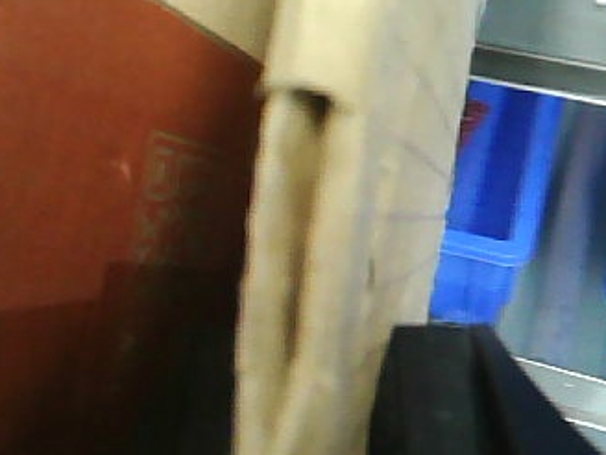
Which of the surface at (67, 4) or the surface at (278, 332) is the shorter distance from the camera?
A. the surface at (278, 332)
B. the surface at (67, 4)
A
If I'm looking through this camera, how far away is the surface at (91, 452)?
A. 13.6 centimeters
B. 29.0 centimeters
A
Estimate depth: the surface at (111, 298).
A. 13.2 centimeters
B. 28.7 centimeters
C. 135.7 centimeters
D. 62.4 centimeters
A
